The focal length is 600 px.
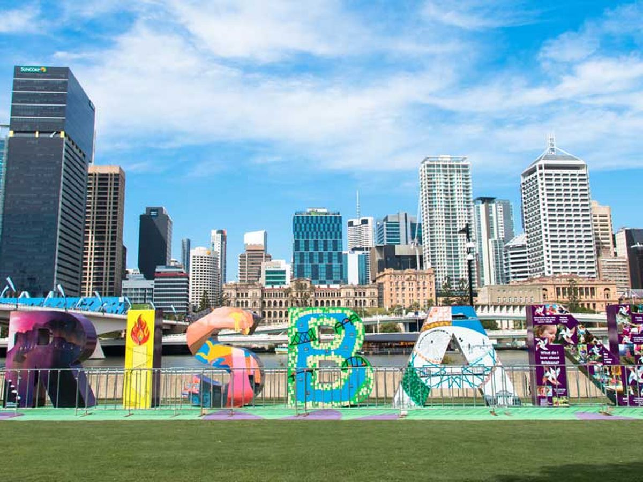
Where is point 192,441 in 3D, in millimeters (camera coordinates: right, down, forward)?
(-3394, 5285, 15906)

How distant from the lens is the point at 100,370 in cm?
2719

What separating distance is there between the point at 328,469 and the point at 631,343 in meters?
17.8

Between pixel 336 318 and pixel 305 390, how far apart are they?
3531mm

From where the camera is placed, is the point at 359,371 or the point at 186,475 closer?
the point at 186,475

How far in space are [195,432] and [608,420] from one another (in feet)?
43.3

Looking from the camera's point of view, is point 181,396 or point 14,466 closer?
point 14,466

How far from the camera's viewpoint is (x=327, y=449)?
47.7ft

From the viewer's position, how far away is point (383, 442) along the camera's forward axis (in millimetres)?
15609

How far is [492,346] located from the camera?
24.9 metres

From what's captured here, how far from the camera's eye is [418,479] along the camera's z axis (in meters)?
11.5

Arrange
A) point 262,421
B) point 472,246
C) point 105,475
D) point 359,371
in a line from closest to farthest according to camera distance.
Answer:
point 105,475 < point 262,421 < point 359,371 < point 472,246

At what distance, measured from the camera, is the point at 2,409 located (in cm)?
2370

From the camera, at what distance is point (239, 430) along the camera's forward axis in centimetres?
1775

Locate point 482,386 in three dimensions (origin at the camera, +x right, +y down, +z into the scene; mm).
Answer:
(6444, 5844, 24172)

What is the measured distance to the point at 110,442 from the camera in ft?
51.9

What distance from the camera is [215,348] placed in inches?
977

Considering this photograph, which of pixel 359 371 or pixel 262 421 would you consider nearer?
pixel 262 421

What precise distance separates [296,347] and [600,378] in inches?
486

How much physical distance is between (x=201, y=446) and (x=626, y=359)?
60.3 ft

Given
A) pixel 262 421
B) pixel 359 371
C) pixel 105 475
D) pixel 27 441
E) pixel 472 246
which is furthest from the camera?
pixel 472 246

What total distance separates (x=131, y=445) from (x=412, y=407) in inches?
473

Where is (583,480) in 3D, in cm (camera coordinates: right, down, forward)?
(490, 447, 1127)
